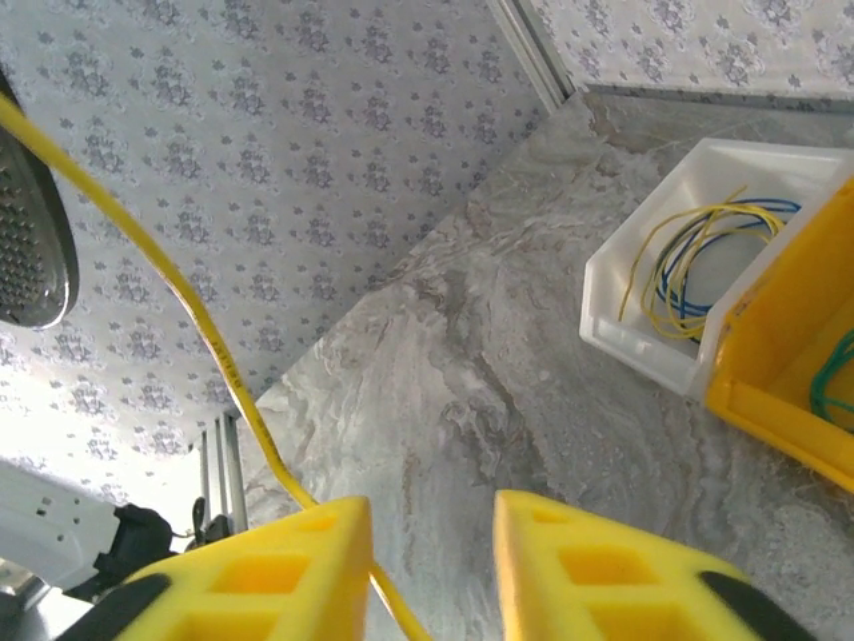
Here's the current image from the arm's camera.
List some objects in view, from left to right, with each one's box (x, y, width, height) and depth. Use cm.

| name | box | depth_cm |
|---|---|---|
| white plastic bin | [579, 139, 275, 262] | 40.5 |
| yellow cable | [618, 187, 165, 152] | 40.2 |
| blue cable | [654, 198, 147, 122] | 40.3 |
| yellow plastic bin | [706, 176, 148, 317] | 32.4 |

